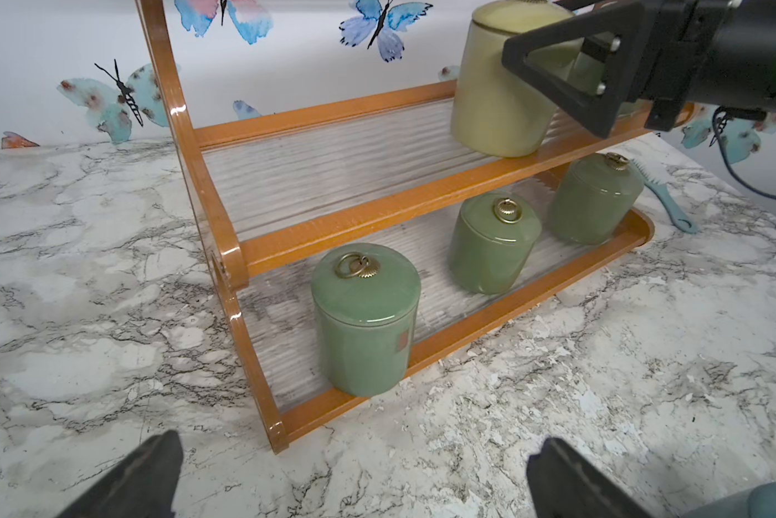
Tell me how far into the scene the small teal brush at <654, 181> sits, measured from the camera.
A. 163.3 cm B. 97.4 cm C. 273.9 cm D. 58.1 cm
D
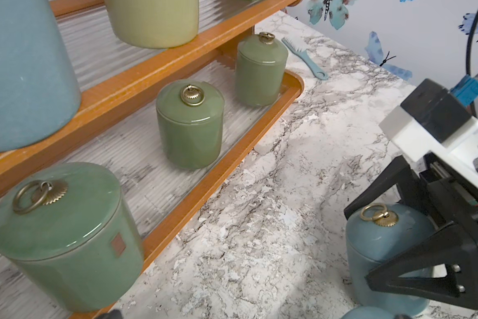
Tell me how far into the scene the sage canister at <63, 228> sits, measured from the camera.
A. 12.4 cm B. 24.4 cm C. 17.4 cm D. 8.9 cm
C
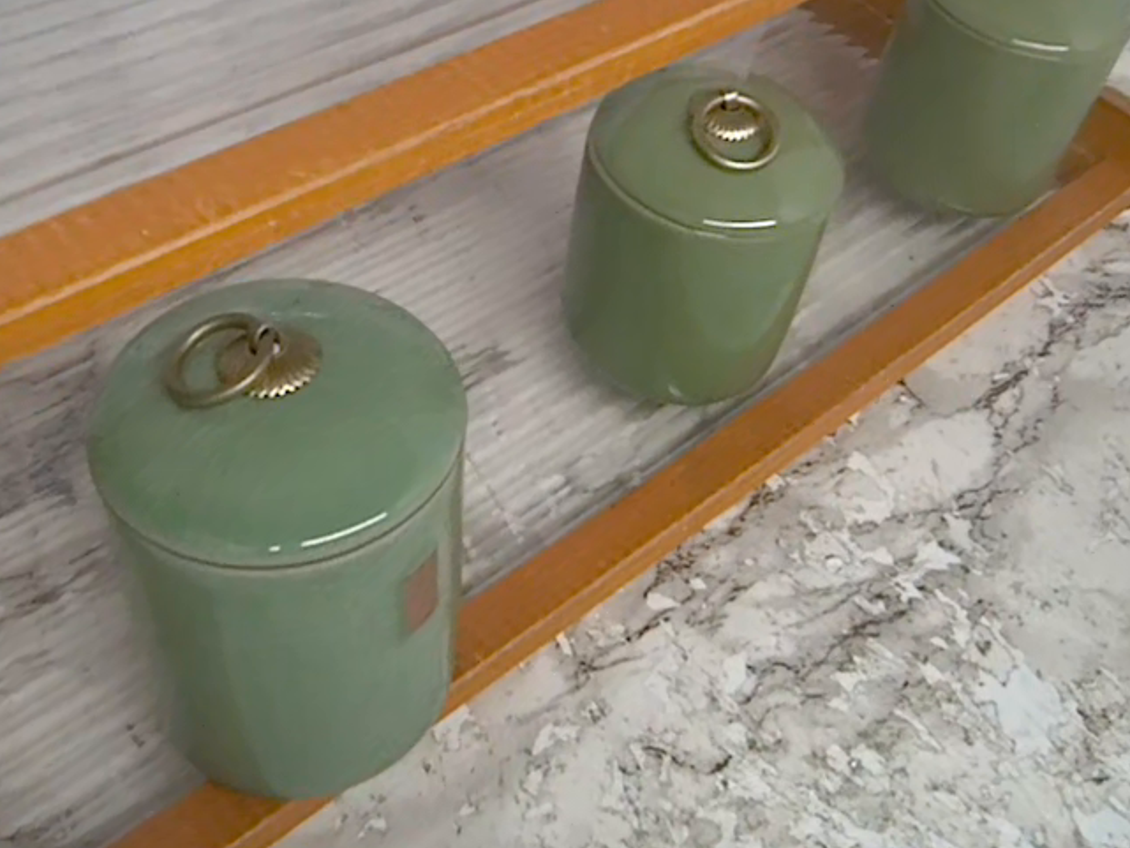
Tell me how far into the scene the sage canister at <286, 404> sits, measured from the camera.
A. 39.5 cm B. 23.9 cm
B
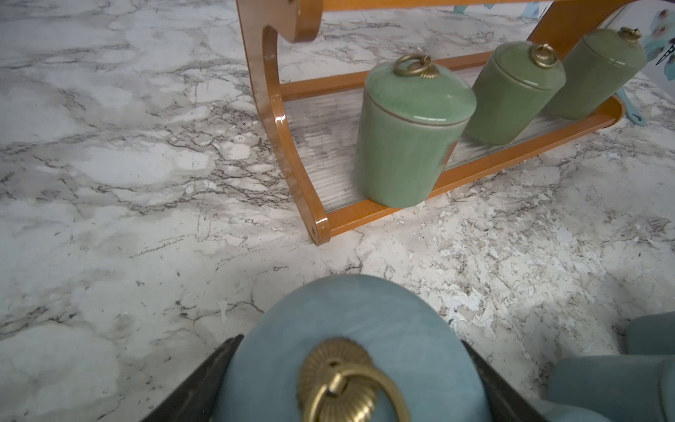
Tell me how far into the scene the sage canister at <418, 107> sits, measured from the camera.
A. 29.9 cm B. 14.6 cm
B
